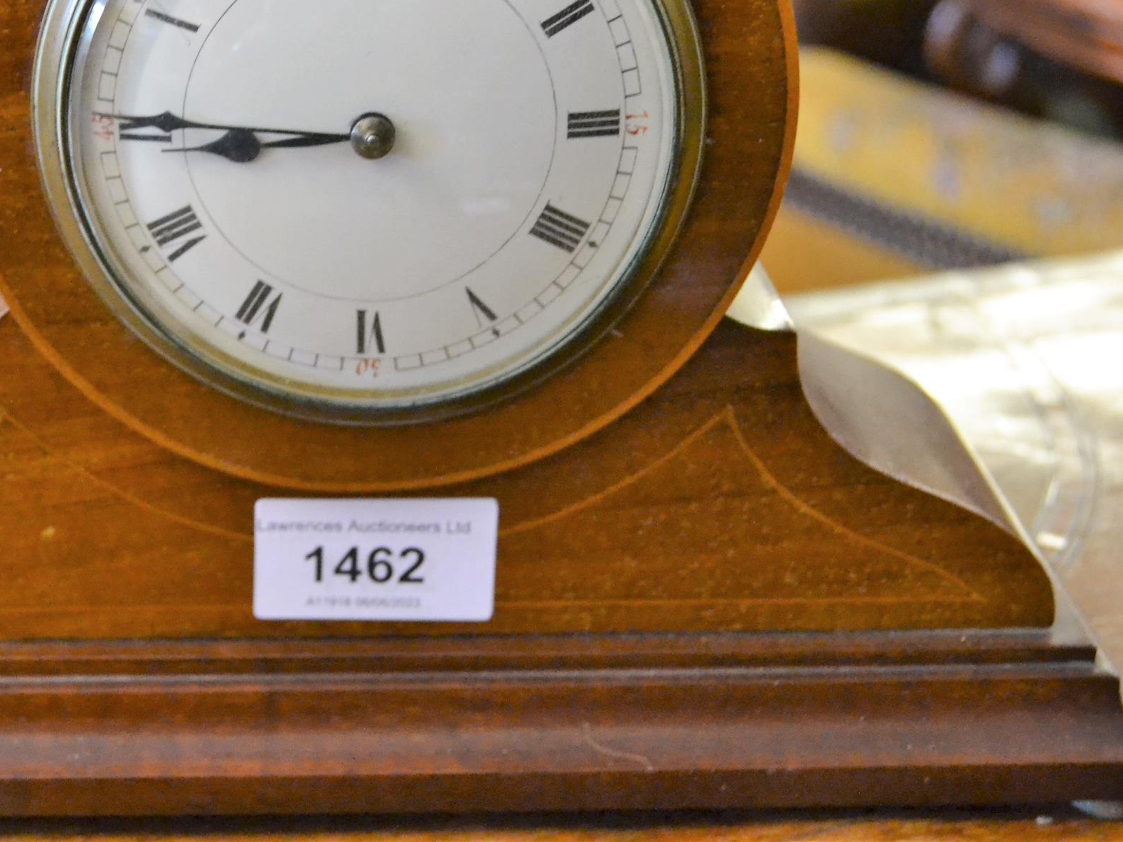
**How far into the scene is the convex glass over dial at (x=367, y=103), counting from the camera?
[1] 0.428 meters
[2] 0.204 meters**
1

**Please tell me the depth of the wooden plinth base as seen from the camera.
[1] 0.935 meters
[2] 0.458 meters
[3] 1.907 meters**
2

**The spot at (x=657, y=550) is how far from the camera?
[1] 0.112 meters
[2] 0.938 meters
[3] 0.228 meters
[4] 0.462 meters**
4

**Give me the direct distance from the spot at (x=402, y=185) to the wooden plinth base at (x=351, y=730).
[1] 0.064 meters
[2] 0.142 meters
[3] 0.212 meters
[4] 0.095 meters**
4

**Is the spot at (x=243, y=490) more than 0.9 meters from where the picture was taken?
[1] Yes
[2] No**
2

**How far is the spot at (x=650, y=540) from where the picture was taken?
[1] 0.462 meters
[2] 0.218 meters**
1

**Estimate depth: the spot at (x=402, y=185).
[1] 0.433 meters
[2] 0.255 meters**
1

